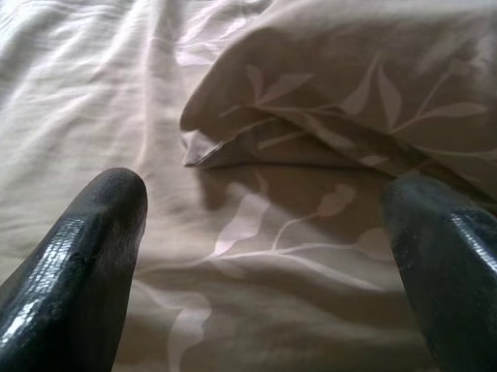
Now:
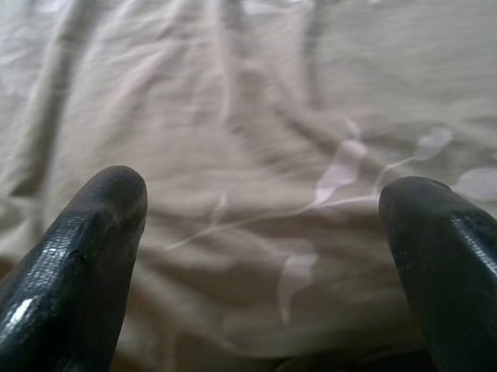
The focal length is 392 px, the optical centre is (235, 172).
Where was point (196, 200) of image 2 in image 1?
hidden
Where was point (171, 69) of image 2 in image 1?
[95, 112]
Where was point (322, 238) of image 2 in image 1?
[216, 293]
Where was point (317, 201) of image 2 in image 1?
[215, 253]
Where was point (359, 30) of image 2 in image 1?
hidden
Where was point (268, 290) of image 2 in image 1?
[158, 345]
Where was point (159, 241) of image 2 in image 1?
hidden
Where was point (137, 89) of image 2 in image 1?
[56, 130]
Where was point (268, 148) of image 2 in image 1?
[176, 197]
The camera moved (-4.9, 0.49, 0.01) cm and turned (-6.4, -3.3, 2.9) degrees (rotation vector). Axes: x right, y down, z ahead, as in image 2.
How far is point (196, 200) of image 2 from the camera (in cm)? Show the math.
In image 1: hidden, so can't triangulate
Depth ~ 26.2 cm
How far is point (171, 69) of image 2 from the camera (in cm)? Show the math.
In image 1: (95, 112)
Lens distortion: small
With the camera's turn undone = (95, 112) rotated by (6.4, 3.3, -2.9) degrees = (113, 75)
Disparity in x = 113 - 171 = -58 px
Pixels from centre = 113 - 235 = -122 px
Depth = (focal length * move right - pixels from centre * move ahead) / disparity = (392 * (-4.9) - (-122) * 0.01) / (-58) = (-1920.8 - (-1.22)) / (-58) = -1919.58 / (-58) = 33.1 cm
